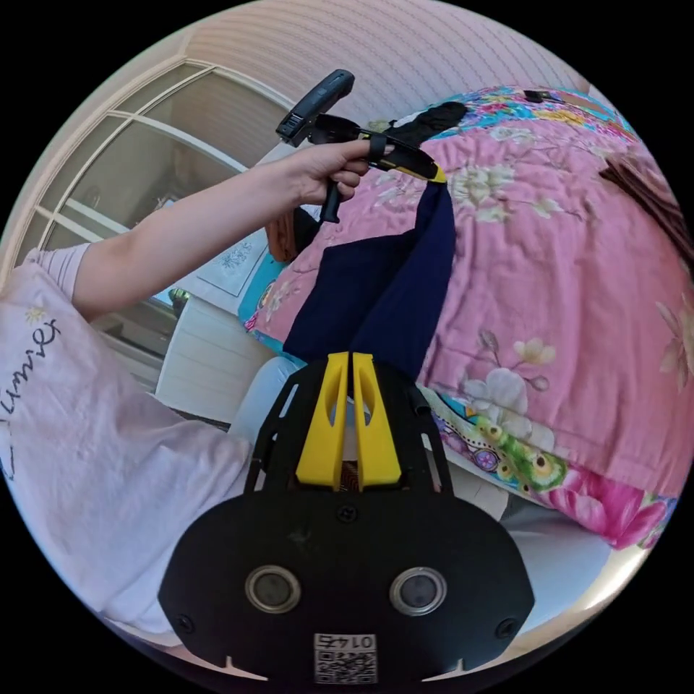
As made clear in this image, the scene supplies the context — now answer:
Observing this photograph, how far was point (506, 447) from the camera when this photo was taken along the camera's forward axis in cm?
14.4

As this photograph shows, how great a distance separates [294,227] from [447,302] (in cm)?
66.6

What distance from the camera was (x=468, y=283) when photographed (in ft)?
0.692

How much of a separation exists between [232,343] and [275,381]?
3.299 feet

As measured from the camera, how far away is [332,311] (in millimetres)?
371

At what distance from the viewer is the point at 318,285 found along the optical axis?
440mm

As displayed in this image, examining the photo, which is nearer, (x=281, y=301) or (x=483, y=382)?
(x=483, y=382)

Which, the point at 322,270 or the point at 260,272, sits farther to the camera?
the point at 260,272

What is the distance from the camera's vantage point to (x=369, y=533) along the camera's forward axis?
0.128 feet

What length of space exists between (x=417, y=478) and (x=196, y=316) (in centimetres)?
146.3

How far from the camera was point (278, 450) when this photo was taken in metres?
0.065

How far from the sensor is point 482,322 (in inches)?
7.18

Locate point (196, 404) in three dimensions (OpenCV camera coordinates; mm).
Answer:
(-1093, 364, 1216)

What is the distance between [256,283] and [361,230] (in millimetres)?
787

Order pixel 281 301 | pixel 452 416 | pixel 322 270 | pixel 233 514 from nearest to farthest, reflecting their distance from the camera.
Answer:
pixel 233 514 < pixel 452 416 < pixel 322 270 < pixel 281 301

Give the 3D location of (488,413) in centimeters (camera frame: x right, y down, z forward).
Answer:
(13.8, 5.7, 16.2)

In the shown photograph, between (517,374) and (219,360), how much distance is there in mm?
1521

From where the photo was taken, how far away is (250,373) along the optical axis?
55.32 inches

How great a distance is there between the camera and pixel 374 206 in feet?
1.486

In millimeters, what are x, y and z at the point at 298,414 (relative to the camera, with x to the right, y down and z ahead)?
(-20, 24, 79)

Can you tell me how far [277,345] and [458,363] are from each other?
0.546m

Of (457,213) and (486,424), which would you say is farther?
(457,213)

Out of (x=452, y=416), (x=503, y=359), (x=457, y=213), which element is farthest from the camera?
(x=457, y=213)
